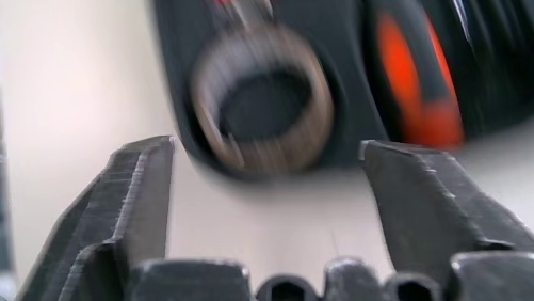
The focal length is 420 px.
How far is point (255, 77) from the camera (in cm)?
16.3
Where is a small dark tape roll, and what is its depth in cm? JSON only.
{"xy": [244, 54], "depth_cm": 16.6}
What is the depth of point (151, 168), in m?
0.08
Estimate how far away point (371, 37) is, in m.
0.16
